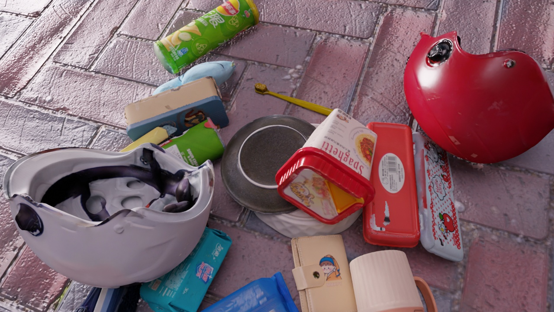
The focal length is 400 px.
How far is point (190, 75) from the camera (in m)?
0.719
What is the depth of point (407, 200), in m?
0.554
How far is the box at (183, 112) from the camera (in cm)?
70.4
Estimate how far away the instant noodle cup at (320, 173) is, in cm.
55.4
